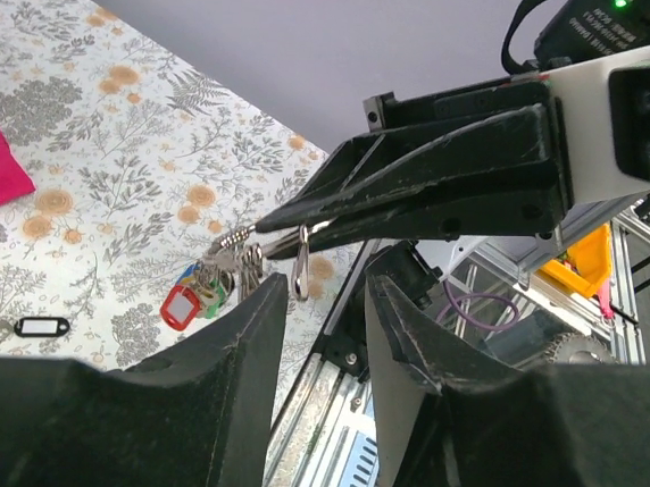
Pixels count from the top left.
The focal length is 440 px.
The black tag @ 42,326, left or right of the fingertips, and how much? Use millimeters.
298 millimeters left
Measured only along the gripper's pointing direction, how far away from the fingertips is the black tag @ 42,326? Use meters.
0.132 meters
